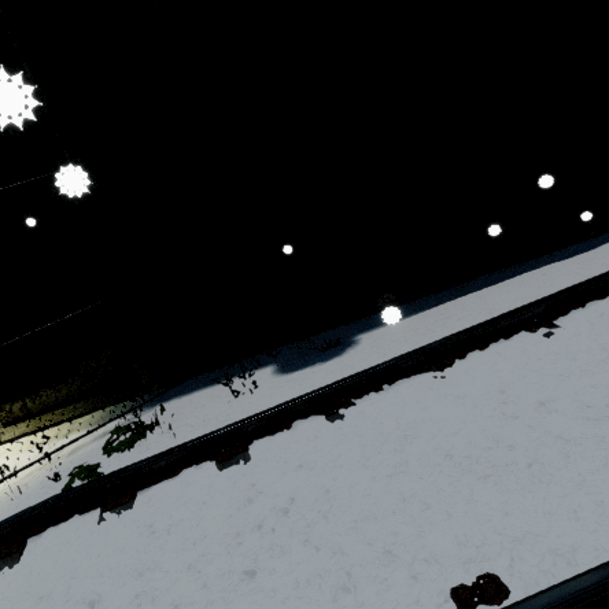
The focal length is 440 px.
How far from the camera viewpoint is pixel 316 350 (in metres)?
5.55

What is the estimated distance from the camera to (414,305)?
5.87 meters

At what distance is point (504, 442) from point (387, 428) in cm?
71

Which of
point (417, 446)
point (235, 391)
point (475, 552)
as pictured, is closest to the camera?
point (475, 552)

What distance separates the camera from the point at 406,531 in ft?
7.35

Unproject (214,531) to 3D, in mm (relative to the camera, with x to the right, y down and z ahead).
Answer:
(-562, 1388, 2657)

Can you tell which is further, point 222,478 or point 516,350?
point 516,350

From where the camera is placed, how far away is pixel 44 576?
271 cm

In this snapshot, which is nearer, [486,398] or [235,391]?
[486,398]

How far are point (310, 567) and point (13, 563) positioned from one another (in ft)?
7.47

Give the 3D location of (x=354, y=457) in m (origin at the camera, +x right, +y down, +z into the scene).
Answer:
(0.31, 0.99, 2.92)

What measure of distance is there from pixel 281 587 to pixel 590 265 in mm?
4329

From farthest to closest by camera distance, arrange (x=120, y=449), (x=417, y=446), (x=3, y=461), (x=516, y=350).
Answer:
(x=3, y=461)
(x=120, y=449)
(x=516, y=350)
(x=417, y=446)

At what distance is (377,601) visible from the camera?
192 centimetres

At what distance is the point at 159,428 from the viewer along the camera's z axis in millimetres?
4386

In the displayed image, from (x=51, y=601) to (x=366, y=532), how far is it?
191 cm

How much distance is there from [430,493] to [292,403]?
132 centimetres

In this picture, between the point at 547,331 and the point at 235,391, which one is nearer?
the point at 547,331

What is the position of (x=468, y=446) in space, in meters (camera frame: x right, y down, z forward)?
(0.94, 0.83, 2.71)

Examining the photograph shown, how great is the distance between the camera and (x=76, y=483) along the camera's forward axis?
12.1ft

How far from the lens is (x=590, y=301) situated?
3.89 m

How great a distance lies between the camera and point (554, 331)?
3658 millimetres

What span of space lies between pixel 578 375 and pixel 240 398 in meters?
2.74
